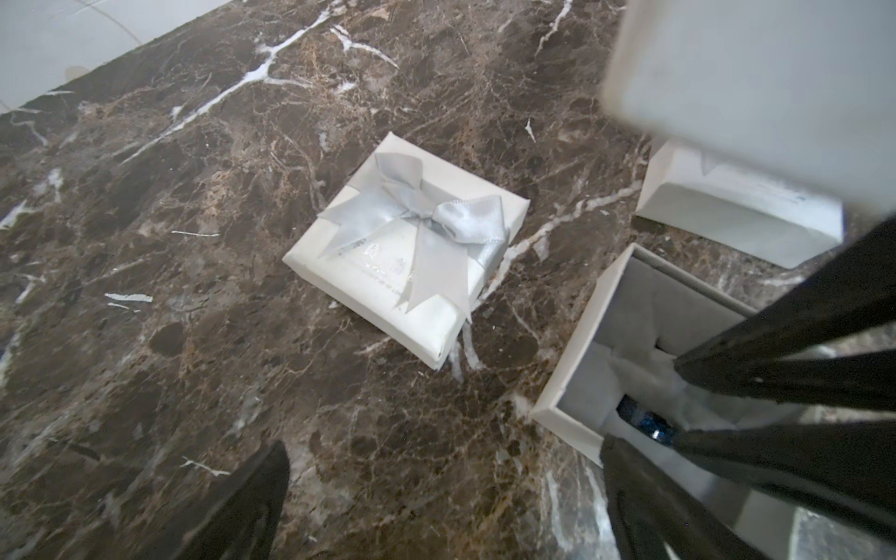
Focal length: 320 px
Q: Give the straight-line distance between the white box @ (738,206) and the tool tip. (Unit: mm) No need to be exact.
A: 163
